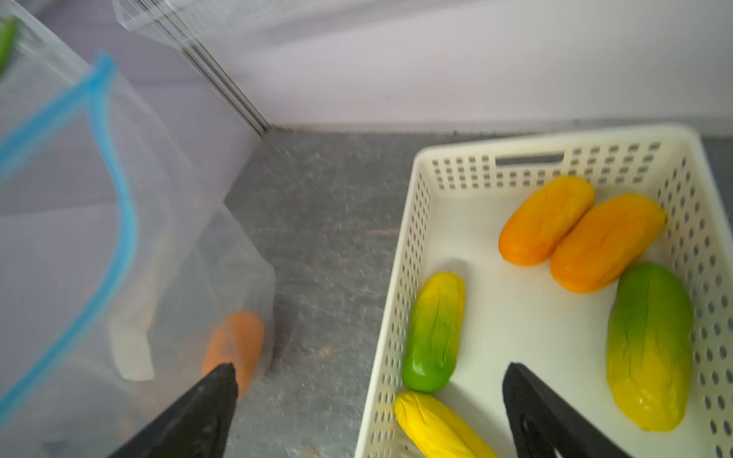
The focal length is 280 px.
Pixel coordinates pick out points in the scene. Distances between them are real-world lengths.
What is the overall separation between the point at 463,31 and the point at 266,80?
41.8cm

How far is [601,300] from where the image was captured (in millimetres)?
273

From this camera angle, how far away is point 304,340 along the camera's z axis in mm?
391

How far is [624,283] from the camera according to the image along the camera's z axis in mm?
250

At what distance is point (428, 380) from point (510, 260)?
5.78 inches

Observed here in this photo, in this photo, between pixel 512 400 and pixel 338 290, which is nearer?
pixel 512 400

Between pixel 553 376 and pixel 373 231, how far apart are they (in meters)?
0.262

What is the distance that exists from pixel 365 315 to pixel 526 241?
0.209 metres

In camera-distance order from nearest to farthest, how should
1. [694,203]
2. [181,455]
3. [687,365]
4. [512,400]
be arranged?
[181,455]
[512,400]
[687,365]
[694,203]

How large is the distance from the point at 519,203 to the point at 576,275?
11.1cm

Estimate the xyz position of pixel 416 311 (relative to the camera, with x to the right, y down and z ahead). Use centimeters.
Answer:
(5.6, 8.5, 31.2)

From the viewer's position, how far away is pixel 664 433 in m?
0.222

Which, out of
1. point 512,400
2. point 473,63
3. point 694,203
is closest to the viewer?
point 512,400

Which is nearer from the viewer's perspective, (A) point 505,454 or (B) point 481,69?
(A) point 505,454

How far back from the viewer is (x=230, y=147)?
69.2 cm

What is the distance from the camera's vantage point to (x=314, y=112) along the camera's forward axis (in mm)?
612

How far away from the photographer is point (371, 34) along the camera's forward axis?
40.4 cm

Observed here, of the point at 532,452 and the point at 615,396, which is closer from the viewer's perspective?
the point at 532,452

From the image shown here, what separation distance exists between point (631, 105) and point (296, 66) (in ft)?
1.679

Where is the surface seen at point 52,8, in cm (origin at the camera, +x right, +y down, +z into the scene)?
(-49.4, -32.2, 43.0)

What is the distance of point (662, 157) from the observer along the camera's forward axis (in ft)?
0.858

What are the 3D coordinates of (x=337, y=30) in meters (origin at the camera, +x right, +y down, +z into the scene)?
(-0.045, -0.285, 0.424)

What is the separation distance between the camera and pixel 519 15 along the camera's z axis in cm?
31.1
